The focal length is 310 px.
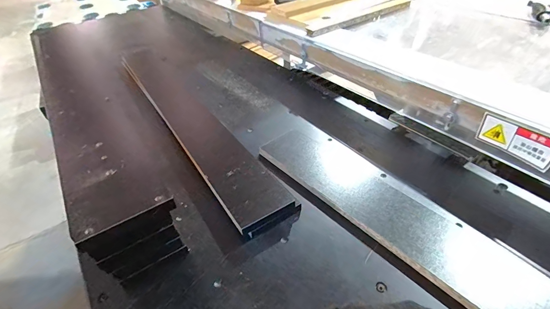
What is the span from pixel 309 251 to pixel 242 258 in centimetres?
9.2

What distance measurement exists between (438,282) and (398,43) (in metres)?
0.524

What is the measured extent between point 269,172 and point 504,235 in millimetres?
379

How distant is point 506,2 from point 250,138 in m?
0.772

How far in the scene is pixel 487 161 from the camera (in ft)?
2.355

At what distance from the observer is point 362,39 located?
0.716 metres

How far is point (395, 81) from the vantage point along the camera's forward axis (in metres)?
0.578

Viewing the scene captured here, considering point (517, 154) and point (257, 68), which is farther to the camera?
point (257, 68)

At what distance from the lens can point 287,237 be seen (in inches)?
17.12

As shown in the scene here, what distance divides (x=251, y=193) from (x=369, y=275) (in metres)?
0.196

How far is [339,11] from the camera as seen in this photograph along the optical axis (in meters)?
0.823

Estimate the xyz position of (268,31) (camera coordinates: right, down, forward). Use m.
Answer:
(-0.019, -0.346, 0.851)

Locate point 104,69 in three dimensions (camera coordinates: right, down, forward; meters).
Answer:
(-0.530, -0.266, 0.937)

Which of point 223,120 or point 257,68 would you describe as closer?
point 223,120

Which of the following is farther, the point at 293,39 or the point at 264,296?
the point at 293,39

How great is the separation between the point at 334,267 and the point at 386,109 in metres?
0.415

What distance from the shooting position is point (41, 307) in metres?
1.349

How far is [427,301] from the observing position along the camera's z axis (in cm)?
35.6

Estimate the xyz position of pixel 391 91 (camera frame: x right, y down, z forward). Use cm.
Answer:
(22.4, -12.2, 58.9)

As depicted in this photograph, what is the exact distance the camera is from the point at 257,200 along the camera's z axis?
0.457 metres

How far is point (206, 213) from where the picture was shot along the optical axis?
47.0 cm

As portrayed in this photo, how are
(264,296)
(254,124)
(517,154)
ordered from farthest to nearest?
(254,124), (517,154), (264,296)

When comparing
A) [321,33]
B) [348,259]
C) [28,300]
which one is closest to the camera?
[348,259]
